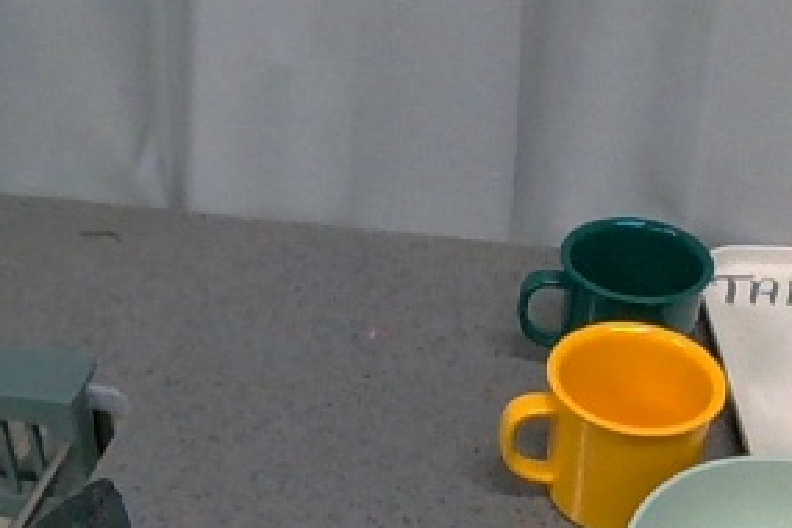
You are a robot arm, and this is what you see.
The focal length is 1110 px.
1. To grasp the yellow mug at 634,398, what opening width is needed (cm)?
7.3 cm
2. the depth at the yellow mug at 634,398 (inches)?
19.9 in
